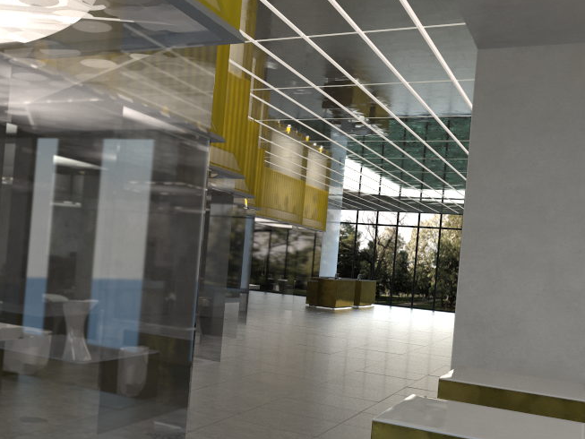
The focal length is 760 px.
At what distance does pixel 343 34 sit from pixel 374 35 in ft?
1.55

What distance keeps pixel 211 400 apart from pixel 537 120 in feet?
19.3

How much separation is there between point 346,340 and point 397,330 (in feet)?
22.4

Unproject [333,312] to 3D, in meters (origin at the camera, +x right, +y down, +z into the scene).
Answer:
(1.78, 4.41, 38.39)

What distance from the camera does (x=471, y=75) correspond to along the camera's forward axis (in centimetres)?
1574

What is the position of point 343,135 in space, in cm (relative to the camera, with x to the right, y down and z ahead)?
(132, -236, 2315)

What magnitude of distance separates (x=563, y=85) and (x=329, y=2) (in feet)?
10.4

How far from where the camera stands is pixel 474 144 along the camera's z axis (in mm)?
11824

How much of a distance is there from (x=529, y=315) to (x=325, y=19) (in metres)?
5.04

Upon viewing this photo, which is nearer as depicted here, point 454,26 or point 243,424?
point 243,424

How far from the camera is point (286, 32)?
512 inches

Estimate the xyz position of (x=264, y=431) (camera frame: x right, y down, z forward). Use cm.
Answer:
(-36, 274, 1016)

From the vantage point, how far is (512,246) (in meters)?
11.6

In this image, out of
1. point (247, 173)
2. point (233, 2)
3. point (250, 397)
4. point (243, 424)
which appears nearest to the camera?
point (233, 2)

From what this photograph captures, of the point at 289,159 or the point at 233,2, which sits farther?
the point at 289,159

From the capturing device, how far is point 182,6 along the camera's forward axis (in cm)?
518

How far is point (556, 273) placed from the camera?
11406 millimetres

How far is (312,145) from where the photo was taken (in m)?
25.3

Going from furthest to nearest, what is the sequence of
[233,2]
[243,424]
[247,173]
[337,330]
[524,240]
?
[337,330], [247,173], [524,240], [243,424], [233,2]

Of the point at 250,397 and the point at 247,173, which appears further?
the point at 247,173

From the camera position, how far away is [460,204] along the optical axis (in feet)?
144

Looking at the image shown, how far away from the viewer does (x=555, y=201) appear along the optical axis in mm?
11475

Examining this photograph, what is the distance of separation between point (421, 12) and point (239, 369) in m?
7.35
